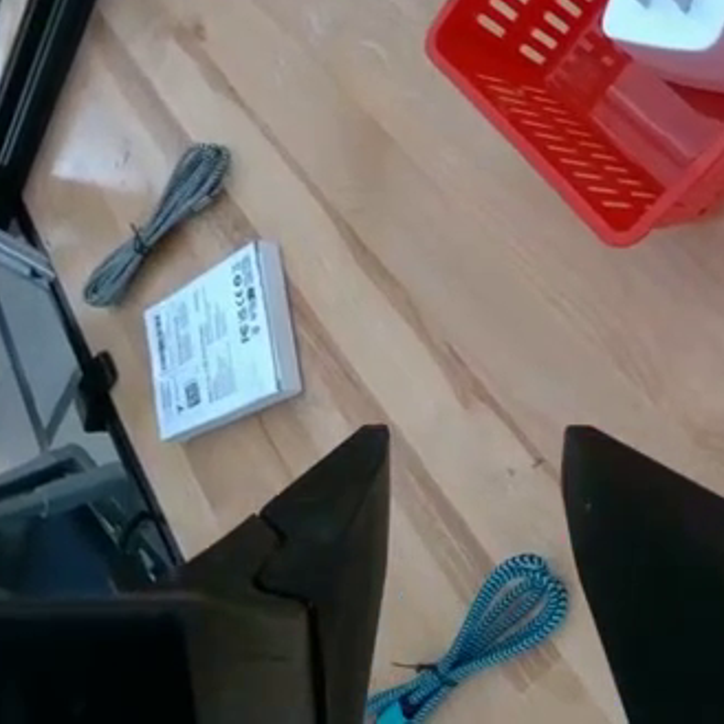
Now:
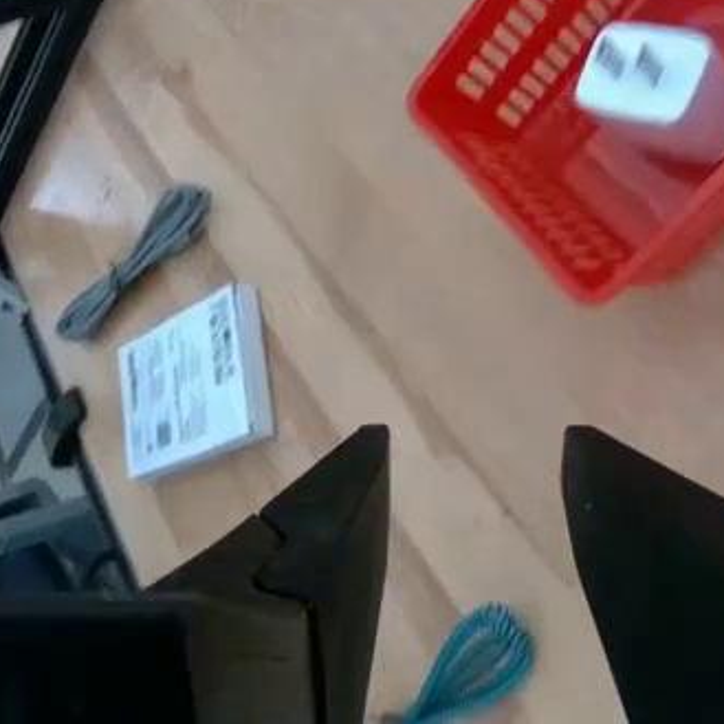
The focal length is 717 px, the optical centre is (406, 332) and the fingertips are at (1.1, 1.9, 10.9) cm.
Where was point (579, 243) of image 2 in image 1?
[608, 182]
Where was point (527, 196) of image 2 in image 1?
[552, 137]
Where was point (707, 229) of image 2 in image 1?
out of view
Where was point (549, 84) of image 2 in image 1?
[573, 20]
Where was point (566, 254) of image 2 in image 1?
[594, 194]
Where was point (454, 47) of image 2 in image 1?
out of view
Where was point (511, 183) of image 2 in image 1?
[536, 124]
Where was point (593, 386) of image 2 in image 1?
[624, 326]
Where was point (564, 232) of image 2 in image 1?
[591, 172]
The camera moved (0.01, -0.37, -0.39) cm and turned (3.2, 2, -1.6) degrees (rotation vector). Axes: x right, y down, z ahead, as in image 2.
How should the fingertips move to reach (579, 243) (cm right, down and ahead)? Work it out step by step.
In image 1: (608, 182)
Lens distortion: small
Without the rotation = (608, 182) rotated by (-3.2, -2, 1.6) degrees = (583, 230)
Disparity in y = 230 - 243 = -13 px
Pixels from centre = 230 - 332 = -102 px
Depth = (focal length * move down - pixels from centre * move ahead) / disparity = (717 * (-0.37) - (-102) * (-0.39)) / (-13) = (-265.29 - 39.78) / (-13) = -305.07 / (-13) = 23.5 cm
Right of the camera = (x - centre x) * depth / focal length = (579 - 406) * 23.5 / 717 = 5.7 cm
Down from the camera = (y - centre y) * depth / focal length = (243 - 332) * 23.5 / 717 = -2.9 cm
From the fingertips = (right, down, depth) - fingertips = (5.7, -2.9, 23.5) - (1.1, 1.9, 10.9) = (4.6, -4.8, 12.6) cm
Between the fingers? no
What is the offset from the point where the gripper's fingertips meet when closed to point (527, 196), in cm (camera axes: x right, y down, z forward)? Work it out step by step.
In image 1: (552, 137)
Lens distortion: small, but the shift is too small to rely on once the turn is undone
Estimated depth ~ 24.7 cm
Right of the camera = (x - centre x) * depth / focal length = (527 - 406) * 24.7 / 717 = 4.2 cm
Down from the camera = (y - centre y) * depth / focal length = (196 - 332) * 24.7 / 717 = -4.7 cm
From the fingertips = (right, down, depth) - fingertips = (4.2, -4.7, 24.7) - (1.1, 1.9, 10.9) = (3.1, -6.6, 13.8) cm
Between the fingers? no
